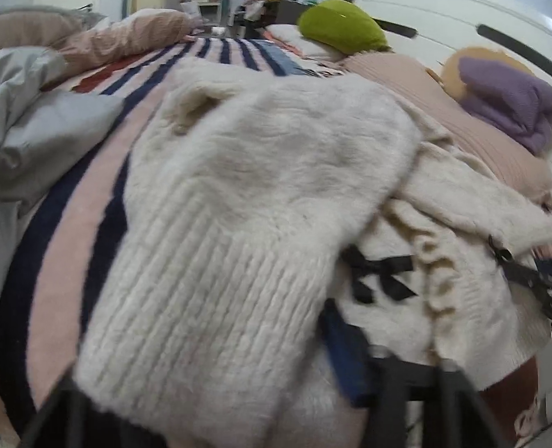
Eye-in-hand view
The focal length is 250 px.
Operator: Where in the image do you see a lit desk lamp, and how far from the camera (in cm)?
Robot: Can't see any lit desk lamp
Operator: Next, the distance between point (193, 277) and the black bow at (394, 264). Use cm. No need to be exact.
Robot: Approximately 10 cm
